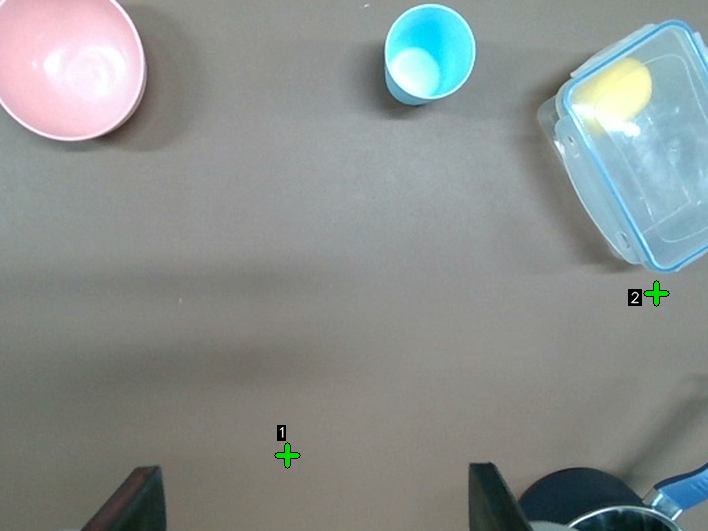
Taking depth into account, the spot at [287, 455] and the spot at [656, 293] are 43.6cm apart.
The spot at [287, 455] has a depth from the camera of 55.0cm.
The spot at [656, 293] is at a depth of 55.8cm.
